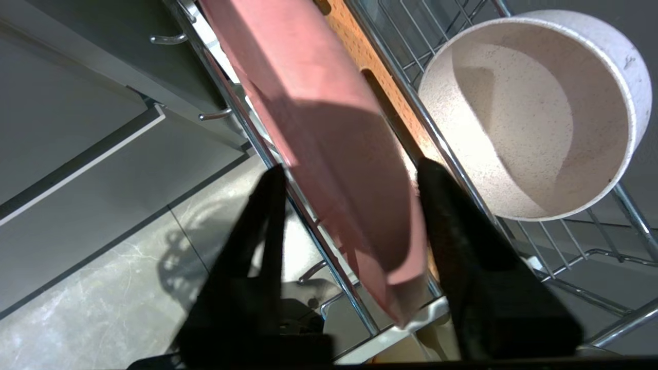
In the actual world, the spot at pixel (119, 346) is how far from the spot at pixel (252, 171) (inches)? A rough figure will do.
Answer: 26
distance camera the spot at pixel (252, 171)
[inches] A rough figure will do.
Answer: 37
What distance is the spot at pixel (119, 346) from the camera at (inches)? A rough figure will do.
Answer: 38
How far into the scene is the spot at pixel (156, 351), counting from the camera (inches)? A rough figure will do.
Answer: 38
